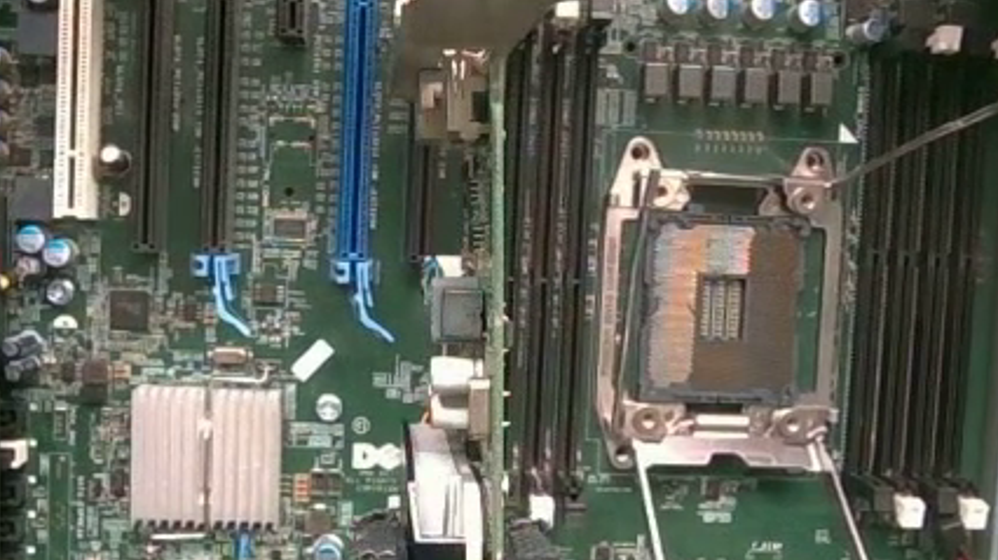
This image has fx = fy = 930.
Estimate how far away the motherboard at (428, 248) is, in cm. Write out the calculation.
Actual size ≈ 26.5 cm
Endpoints: (12, 250), (881, 246)
Size in the image = √((881 - 12)² + (250 - 246)²) = 869 px
Depth = focal length × actual size / size in the image = 930 × 26.5 / 869 = 28.4 cm
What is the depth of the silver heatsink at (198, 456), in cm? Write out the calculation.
Actual size ≈ 4.4 cm
Endpoints: (133, 455), (280, 459)
Size in the image = √((280 - 133)² + (459 - 455)²) = 147 px
Depth = focal length × actual size / size in the image = 930 × 4.4 / 147 = 27.8 cm
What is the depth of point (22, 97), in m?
0.273
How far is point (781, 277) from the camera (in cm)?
28.7
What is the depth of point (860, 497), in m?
0.288
